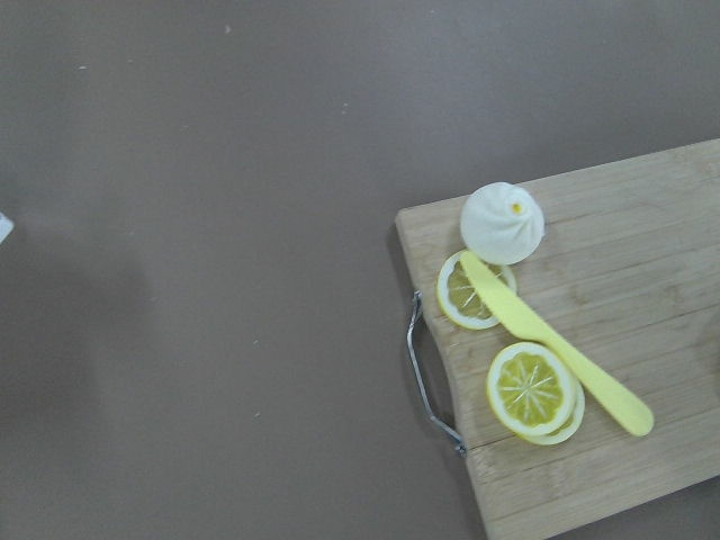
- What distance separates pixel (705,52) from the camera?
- 19.2 in
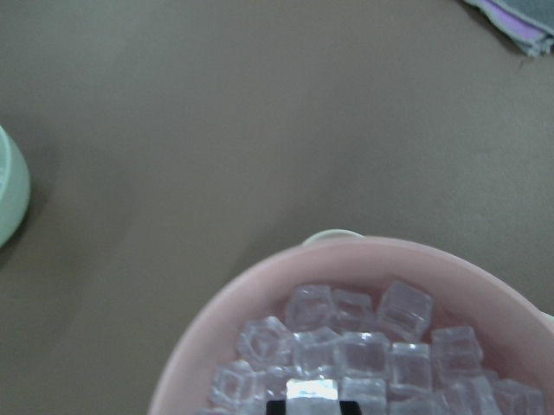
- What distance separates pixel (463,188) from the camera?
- 11.9 in
